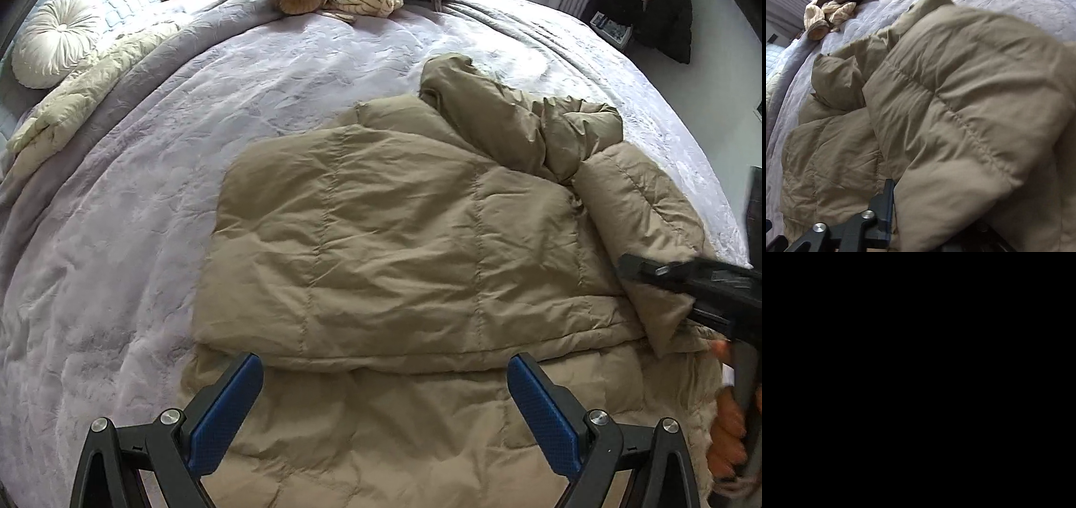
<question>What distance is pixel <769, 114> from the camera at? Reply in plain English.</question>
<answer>It's 0.436 metres away.</answer>
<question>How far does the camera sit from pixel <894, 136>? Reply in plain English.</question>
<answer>I'd say 0.113 metres.</answer>
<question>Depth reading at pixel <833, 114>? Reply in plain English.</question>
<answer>I'd estimate 0.188 metres.</answer>
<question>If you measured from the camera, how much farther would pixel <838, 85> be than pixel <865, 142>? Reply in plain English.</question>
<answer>0.025 metres farther.</answer>
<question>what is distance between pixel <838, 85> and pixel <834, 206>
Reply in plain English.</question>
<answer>I get 0.142 metres.</answer>
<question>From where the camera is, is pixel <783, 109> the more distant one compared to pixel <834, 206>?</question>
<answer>Yes.</answer>
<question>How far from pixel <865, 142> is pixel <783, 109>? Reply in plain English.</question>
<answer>Roughly 0.593 metres in a straight line.</answer>
